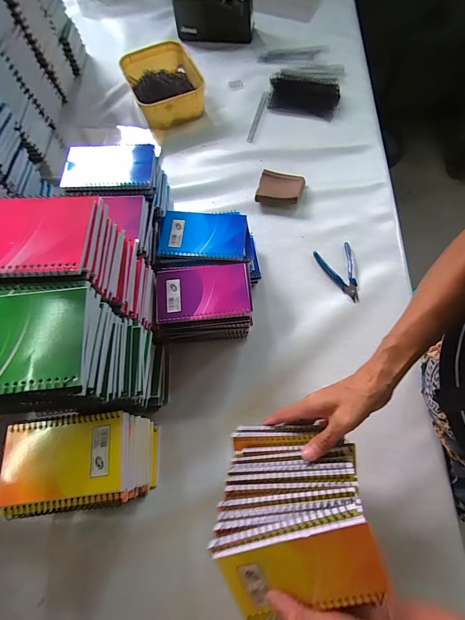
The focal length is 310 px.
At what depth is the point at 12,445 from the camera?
34.8 cm

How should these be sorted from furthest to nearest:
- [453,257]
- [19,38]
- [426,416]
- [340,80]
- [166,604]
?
[340,80]
[19,38]
[426,416]
[166,604]
[453,257]

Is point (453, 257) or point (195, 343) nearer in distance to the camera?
point (453, 257)

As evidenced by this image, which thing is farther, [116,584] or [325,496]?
[116,584]

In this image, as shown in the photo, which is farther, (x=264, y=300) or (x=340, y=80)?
(x=340, y=80)

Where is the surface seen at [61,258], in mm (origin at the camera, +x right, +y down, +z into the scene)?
(-150, -45, 270)

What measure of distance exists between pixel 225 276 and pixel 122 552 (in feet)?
1.322

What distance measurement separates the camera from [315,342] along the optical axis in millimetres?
515

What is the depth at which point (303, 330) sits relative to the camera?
0.526 metres

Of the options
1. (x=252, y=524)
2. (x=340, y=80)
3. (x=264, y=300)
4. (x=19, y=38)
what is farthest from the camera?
(x=340, y=80)

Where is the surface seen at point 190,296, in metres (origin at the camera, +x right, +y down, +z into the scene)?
(-0.060, -0.019, 0.440)

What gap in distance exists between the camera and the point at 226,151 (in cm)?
70.2

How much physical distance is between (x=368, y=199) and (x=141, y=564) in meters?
0.728

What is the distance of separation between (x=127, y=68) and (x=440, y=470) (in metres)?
1.022

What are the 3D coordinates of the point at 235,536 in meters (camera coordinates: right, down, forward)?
(0.003, 0.195, 0.263)

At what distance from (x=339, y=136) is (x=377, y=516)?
73.8cm

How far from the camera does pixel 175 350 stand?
51.3 cm

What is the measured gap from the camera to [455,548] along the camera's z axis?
0.404 metres

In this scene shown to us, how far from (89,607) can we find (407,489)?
0.452m

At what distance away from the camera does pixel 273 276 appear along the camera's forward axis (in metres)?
0.576

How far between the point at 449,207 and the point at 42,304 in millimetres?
2226

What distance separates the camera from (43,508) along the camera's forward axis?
1.076ft

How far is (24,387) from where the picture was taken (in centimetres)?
23.1
